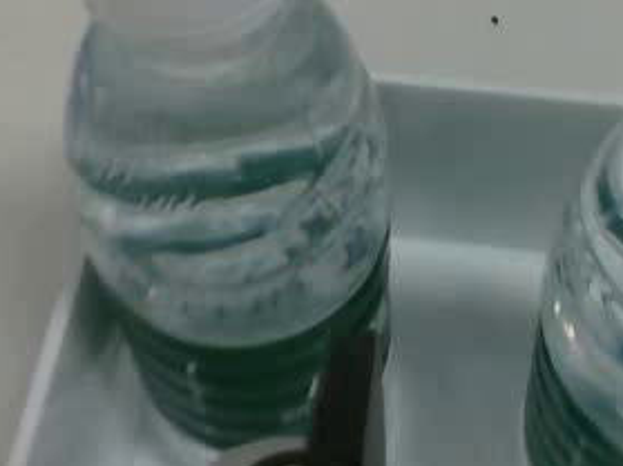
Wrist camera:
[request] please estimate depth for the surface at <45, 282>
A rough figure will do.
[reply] 37 centimeters.
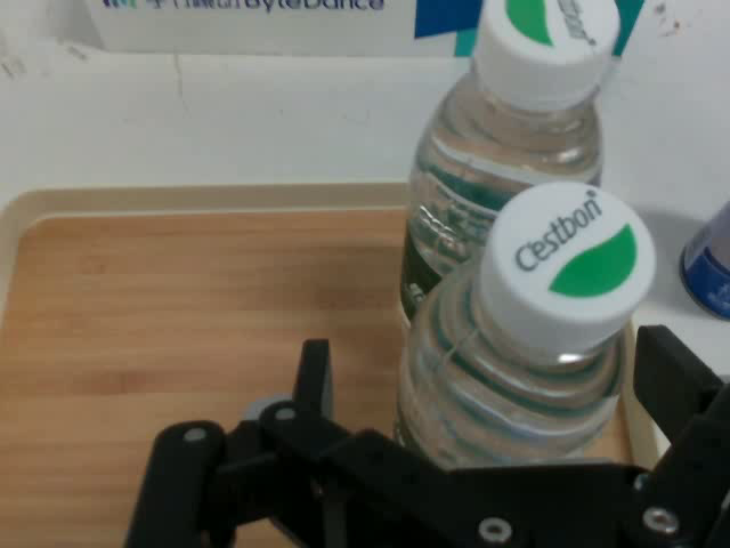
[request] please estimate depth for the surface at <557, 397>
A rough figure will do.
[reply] 16 centimeters.
